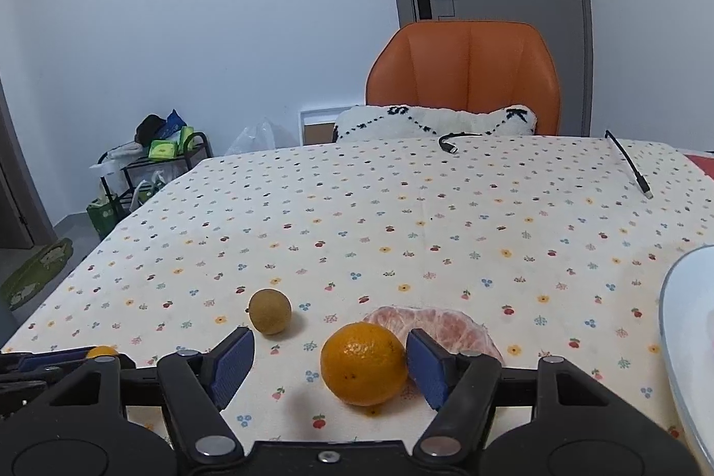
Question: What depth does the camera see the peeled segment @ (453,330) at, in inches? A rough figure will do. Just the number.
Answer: 7

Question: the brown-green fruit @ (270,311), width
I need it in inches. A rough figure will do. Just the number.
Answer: 1

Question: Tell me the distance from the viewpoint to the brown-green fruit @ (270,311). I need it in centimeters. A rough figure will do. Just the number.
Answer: 21

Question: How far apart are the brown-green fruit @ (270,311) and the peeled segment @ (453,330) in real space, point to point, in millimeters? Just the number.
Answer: 101

